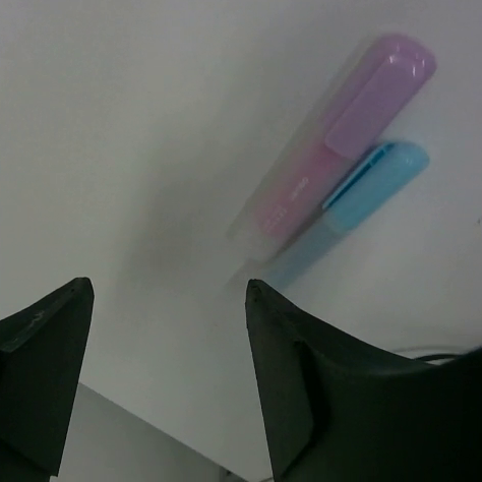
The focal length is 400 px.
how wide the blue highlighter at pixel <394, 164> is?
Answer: About 0.018 m across.
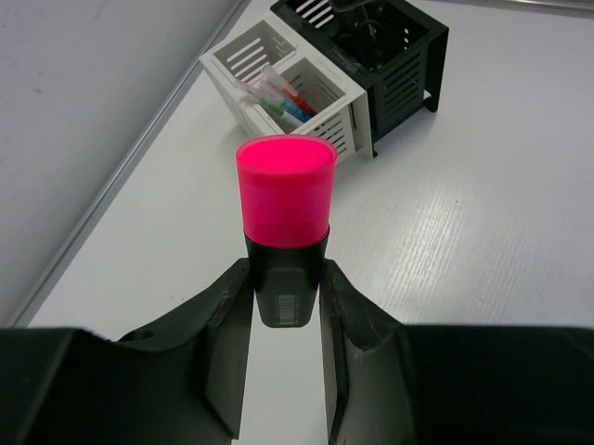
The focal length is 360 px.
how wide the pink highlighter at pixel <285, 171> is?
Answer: About 0.025 m across.
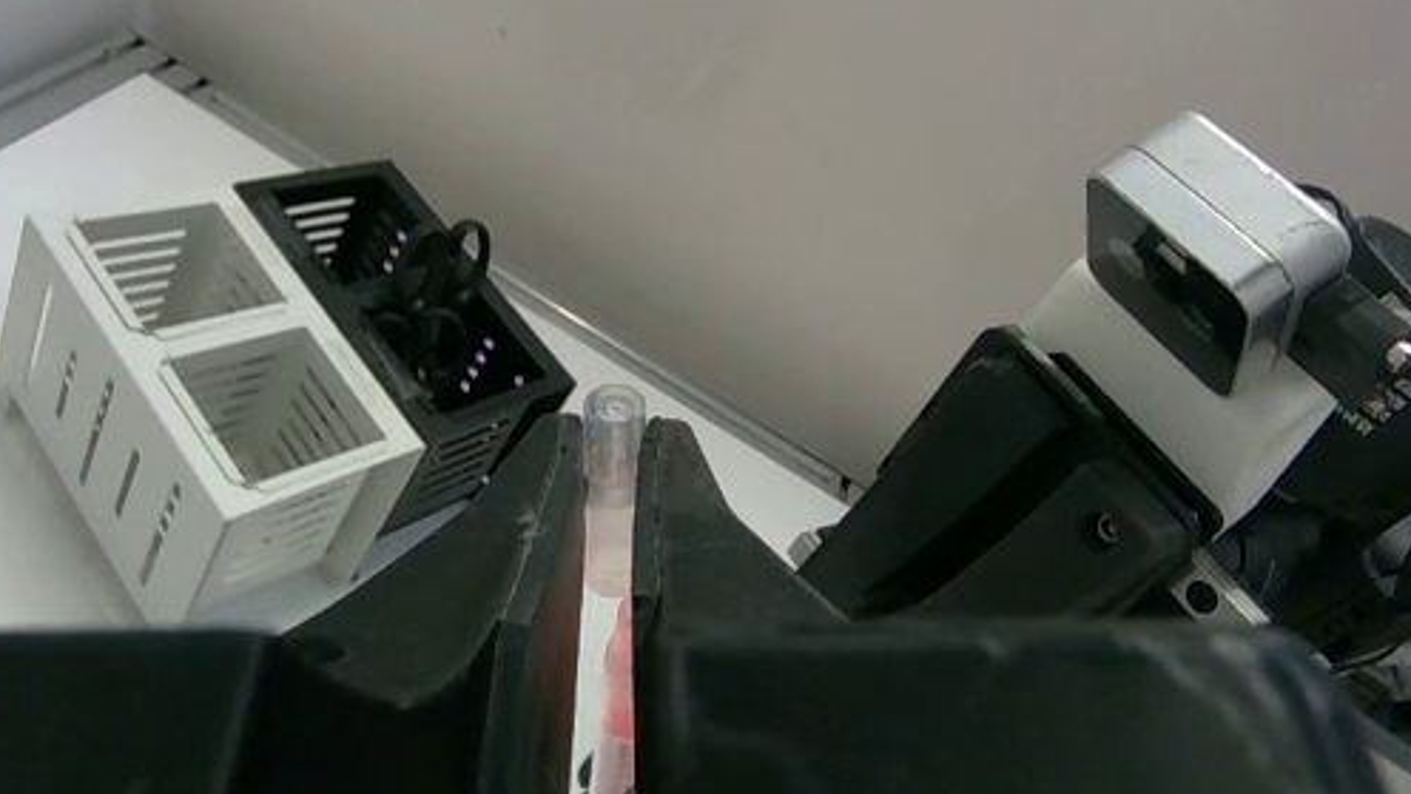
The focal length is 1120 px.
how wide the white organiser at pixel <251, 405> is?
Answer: About 0.147 m across.
